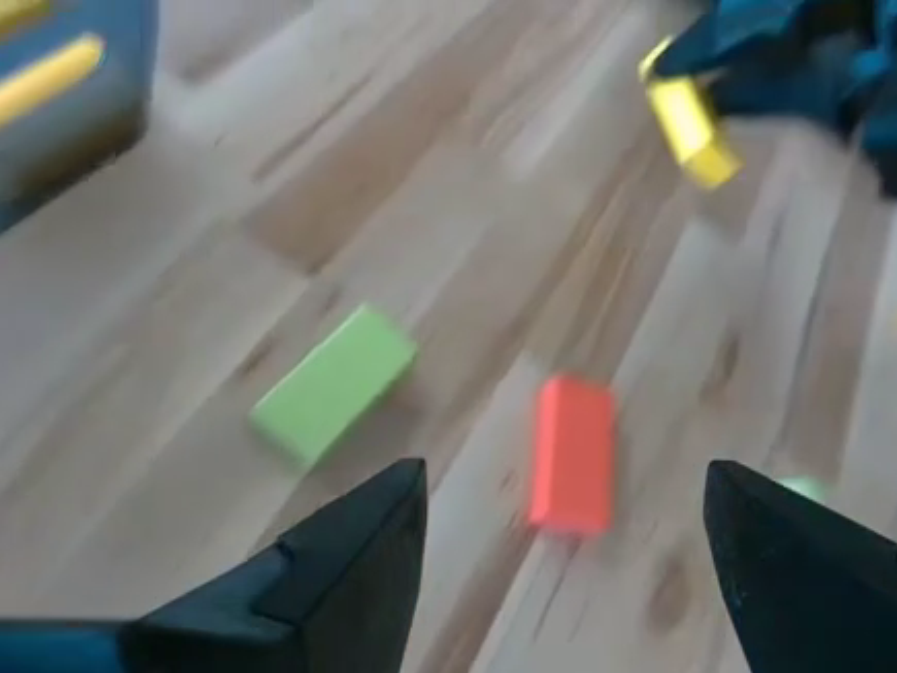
**Sweeping a sheet leftward across the whole view, which ends up covered last: the light green cube seen at (335, 385) or the red rectangular block seen at (578, 411)?
[A] the light green cube
[B] the red rectangular block**
A

**To put a marker next to the yellow block seen at (31, 85) on the side farthest from the light green cube seen at (335, 385), should it go on the right or left of the yellow block seen at (31, 85) in the photo?
[A] right
[B] left**
B

**Imagine walking toward the camera from a point far beyond both objects along its line of sight. Which would you reach first, the yellow block seen at (31, 85) or the red rectangular block seen at (578, 411)?
[A] the yellow block
[B] the red rectangular block**
B

**If pixels are streamed from the bottom row upward, does the red rectangular block seen at (578, 411) arrive after the yellow block seen at (31, 85)?
[A] yes
[B] no**
B

**In a depth visualization where nearer surfaces are drawn brighter, which would appear darker, the red rectangular block seen at (578, 411) or the yellow block seen at (31, 85)?
[A] the yellow block
[B] the red rectangular block**
B

